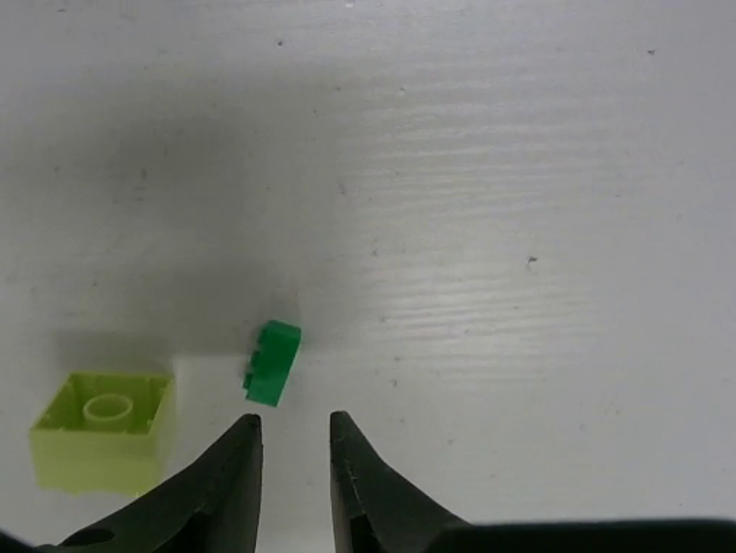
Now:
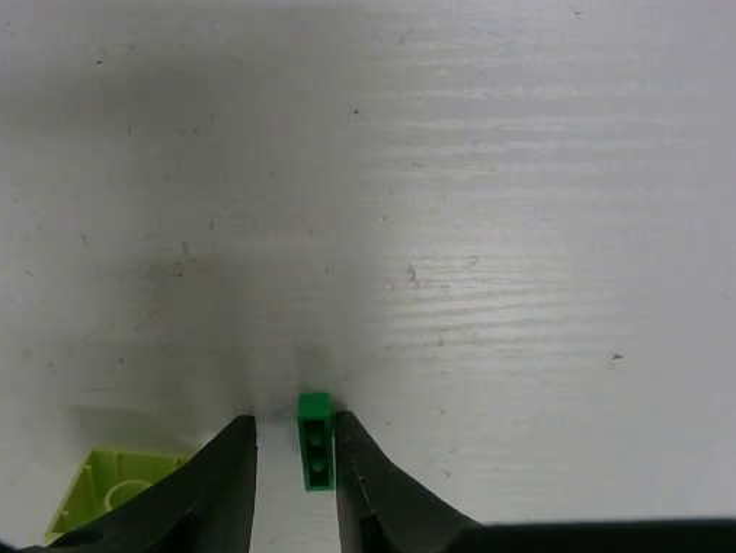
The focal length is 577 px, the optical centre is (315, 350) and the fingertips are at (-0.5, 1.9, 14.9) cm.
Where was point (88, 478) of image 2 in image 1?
[69, 394]
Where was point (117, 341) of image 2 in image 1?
[91, 264]
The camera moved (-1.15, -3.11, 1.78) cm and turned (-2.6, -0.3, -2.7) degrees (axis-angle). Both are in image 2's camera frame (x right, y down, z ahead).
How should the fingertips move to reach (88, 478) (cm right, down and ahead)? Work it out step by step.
Match in image 1: (69, 394)
Lens distortion: small
With the camera's turn undone = (69, 394) rotated by (2.6, 0.3, 2.7) degrees = (72, 356)
Shift in y = 356 - 478 = -122 px
Pixels from centre = 356 - 350 = 6 px
Depth = (focal length * move down - pixels from centre * move ahead) / shift = (577 * (-3.11) - 6 * 1.78) / (-122) = (-1794.47 - 10.68) / (-122) = -1805.15 / (-122) = 14.8 cm
Right of the camera = (x - centre x) * depth / focal length = (88 - 315) * 14.8 / 577 = -5.8 cm
Down from the camera = (y - centre y) * depth / focal length = (478 - 350) * 14.8 / 577 = 3.3 cm
From the fingertips = (right, down, depth) - fingertips = (-5.8, 3.3, 14.8) - (-0.5, 1.9, 14.9) = (-5.3, 1.4, -0.1) cm
Between the fingers? no
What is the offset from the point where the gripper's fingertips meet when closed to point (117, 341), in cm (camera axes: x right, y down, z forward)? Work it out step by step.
Match in image 1: (91, 264)
Lens distortion: small
With the camera's turn undone = (91, 264) rotated by (2.6, 0.3, 2.7) degrees = (98, 227)
Shift in y = 227 - 341 = -114 px
Pixels from centre = 227 - 350 = -123 px
Depth = (focal length * move down - pixels from centre * move ahead) / shift = (577 * (-3.11) - (-123) * 1.78) / (-114) = (-1794.47 - (-218.94)) / (-114) = -1575.53 / (-114) = 13.8 cm
Right of the camera = (x - centre x) * depth / focal length = (117 - 315) * 13.8 / 577 = -4.7 cm
Down from the camera = (y - centre y) * depth / focal length = (341 - 350) * 13.8 / 577 = -0.2 cm
From the fingertips = (right, down, depth) - fingertips = (-4.7, -0.2, 13.8) - (-0.5, 1.9, 14.9) = (-4.2, -2.1, -1.1) cm
Between the fingers? no
